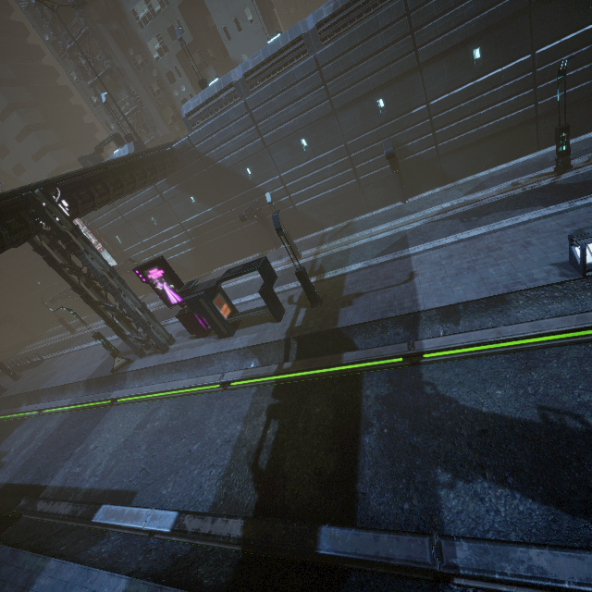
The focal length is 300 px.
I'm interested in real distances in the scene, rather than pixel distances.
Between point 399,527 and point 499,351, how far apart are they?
270 inches

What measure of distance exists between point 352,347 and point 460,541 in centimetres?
816

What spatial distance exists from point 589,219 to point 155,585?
68.8ft

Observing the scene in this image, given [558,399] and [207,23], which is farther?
[207,23]

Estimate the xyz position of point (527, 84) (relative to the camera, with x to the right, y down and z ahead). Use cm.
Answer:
(1464, -1336, 1870)

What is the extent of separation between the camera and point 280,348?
52.8ft

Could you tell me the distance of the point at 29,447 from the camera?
2119 centimetres

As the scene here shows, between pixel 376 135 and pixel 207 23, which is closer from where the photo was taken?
pixel 376 135

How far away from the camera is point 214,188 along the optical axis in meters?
27.6

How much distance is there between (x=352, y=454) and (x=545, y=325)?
8003mm

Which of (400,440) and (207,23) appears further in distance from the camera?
(207,23)

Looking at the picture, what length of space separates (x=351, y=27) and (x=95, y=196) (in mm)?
19999

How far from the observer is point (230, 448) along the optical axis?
12.9 meters

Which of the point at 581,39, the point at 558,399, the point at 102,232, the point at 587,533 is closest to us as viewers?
the point at 587,533

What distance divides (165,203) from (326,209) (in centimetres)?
1624

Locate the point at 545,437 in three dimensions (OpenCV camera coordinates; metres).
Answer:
(6.97, 3.94, 8.27)

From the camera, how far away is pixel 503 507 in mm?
7488

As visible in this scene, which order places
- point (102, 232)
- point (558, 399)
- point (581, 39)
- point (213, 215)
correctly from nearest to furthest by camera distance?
point (558, 399)
point (581, 39)
point (213, 215)
point (102, 232)

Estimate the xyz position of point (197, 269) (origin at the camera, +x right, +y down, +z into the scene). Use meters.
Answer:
(-11.25, -3.01, 33.81)

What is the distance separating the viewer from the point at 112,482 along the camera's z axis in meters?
14.5

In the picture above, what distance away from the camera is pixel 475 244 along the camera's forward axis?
49.5ft

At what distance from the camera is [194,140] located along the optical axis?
25.3m

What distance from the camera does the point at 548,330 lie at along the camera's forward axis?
997 centimetres
